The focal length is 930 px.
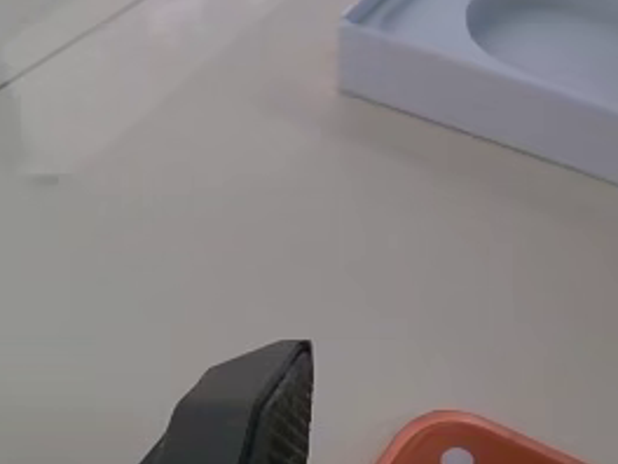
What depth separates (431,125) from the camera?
0.854ft

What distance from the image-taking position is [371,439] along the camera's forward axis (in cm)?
18.1

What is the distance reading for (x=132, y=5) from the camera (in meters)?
0.314

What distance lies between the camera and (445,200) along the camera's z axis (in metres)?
0.236

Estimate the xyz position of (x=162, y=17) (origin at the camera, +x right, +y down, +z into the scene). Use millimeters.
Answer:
(-46, -69, 307)

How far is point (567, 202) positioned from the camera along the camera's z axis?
0.233 m

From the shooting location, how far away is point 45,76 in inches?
11.20

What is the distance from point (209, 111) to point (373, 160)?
0.169 ft

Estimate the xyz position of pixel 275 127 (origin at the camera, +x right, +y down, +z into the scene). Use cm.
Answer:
(-0.9, -2.9, 26.2)

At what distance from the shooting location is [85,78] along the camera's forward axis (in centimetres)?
28.3

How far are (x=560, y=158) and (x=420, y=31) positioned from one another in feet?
0.182

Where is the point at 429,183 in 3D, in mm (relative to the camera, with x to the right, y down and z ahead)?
(32, -12, 241)

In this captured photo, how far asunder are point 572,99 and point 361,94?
0.065 meters

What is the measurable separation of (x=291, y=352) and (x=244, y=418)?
20 millimetres

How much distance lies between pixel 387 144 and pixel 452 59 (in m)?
0.030

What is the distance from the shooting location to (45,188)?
0.245m

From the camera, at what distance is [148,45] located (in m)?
0.296
